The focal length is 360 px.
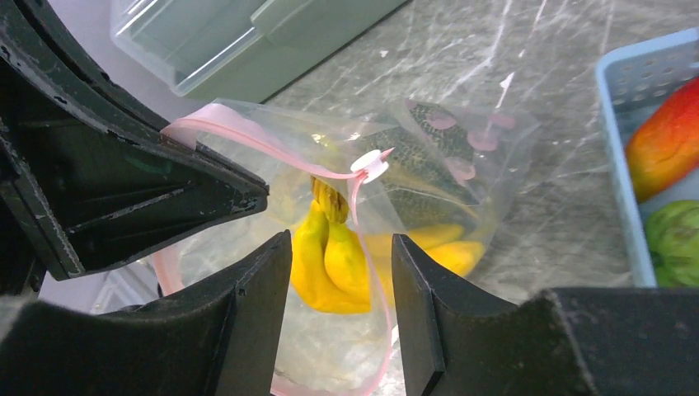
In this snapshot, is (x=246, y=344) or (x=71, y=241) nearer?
(x=246, y=344)

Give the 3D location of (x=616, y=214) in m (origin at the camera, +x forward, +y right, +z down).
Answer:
(0.317, 0.234, 0.016)

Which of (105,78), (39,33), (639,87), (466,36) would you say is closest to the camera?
(39,33)

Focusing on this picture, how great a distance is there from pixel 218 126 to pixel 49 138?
0.054m

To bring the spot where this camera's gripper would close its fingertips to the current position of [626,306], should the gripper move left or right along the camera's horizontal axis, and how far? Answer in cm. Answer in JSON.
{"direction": "right", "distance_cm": 3.1}

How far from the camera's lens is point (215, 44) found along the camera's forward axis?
476 millimetres

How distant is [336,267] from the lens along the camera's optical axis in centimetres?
25.4

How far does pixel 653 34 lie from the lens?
0.346 meters

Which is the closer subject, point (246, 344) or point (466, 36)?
point (246, 344)

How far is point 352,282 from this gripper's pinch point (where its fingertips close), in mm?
115

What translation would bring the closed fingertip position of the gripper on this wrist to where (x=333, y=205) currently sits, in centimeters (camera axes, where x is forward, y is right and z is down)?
(8.9, -0.9, -1.2)

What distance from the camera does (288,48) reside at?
0.495 meters

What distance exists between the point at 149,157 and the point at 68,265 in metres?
0.048

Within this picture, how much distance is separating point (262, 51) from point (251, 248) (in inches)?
10.76

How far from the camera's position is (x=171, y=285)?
0.186 meters

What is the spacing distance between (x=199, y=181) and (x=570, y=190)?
0.332 metres

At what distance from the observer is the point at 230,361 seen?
0.076 meters

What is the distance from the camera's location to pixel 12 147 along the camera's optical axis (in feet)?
0.341

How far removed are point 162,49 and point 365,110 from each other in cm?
28.0

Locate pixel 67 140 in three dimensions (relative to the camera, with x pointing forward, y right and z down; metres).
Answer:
(0.120, -0.098, -0.019)

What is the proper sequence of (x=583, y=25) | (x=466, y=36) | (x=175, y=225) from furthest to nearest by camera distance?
(x=466, y=36), (x=583, y=25), (x=175, y=225)

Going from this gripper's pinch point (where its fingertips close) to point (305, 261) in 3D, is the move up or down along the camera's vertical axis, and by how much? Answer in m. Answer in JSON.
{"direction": "down", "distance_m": 0.028}

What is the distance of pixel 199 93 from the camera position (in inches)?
20.30

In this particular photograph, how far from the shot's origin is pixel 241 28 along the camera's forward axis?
18.27 inches

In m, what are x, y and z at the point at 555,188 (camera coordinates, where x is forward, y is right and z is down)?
(0.348, 0.196, -0.008)

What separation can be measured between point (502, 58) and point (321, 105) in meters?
0.251

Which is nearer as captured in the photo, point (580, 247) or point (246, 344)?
point (246, 344)
